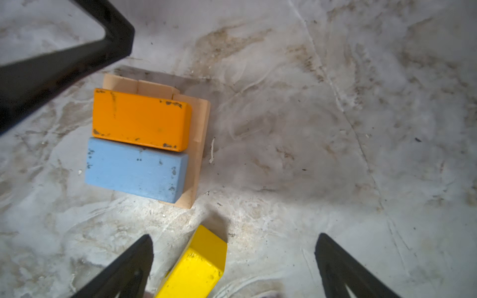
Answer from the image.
1. If one sentence says the orange block located at 140,119 is not left of centre and another says the orange block located at 140,119 is not right of centre, which sentence is correct, the first or the second?
A) the first
B) the second
B
2. Which direction in the camera image, left or right, would you advise sending the gripper so it ends up nearer the orange block located at 140,119?
A) right
B) left
B
3. Scanning the image from left to right, would you reach the blue block located at 136,170 after or before the gripper?
A) after
B) before
B
4. Right or left: which direction should I push the blue block located at 136,170 to widen its gap from the photo's centre line?
A) right
B) left
B
